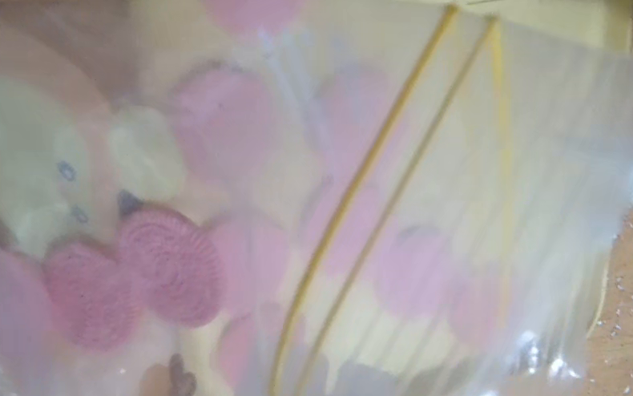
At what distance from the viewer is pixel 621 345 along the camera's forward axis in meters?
0.340

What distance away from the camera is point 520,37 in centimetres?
25.9

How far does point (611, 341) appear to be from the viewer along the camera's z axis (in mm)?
336

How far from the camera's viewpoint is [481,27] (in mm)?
251

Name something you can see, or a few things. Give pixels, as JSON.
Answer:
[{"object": "clear resealable bag", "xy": [236, 181]}]
